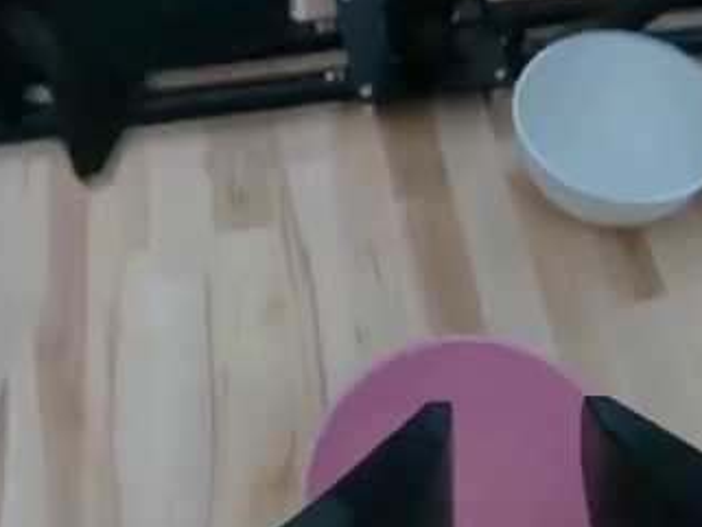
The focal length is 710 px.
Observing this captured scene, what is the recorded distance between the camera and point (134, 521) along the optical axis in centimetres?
43.0

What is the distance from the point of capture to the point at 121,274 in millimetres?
518

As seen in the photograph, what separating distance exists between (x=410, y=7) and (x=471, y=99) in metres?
0.097

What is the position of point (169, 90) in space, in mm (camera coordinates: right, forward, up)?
(-139, 586, 134)

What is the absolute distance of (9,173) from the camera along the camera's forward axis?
0.570 m

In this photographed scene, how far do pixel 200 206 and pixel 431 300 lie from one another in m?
0.187

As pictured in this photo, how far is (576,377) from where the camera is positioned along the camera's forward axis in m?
0.452

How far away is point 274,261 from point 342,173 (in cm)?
8.9

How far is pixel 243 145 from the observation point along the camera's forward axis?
570 mm

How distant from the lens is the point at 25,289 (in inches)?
20.34

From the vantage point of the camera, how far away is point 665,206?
0.447 meters

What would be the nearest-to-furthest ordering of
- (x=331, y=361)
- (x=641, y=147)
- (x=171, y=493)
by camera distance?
(x=171, y=493)
(x=331, y=361)
(x=641, y=147)

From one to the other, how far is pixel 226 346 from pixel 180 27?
301 millimetres

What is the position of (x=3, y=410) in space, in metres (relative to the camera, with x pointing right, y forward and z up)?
(-0.217, 0.473, -0.093)

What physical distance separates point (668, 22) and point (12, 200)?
21.46 inches

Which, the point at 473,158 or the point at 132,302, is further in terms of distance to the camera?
the point at 473,158

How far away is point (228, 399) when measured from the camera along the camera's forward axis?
46.4cm

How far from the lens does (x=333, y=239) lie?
52.1 centimetres

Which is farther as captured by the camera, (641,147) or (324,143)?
(324,143)

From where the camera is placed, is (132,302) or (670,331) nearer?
(670,331)

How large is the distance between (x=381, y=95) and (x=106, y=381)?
28.6cm

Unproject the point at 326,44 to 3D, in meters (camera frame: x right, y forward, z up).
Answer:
(-0.017, 0.602, 0.179)

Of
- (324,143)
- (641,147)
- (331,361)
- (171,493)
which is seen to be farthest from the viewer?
(324,143)
